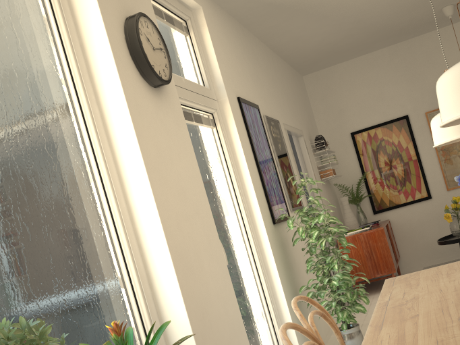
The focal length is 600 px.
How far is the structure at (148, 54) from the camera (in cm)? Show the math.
Endpoints: (134, 14), (162, 85)
Real size ≈ 38.6 cm
Size in pixels = √((162 − 134)² + (85 − 14)²) = 76 px
Depth = focal length × real size ÷ size in pixels = 600 × 38.6 ÷ 76 = 304.7 cm
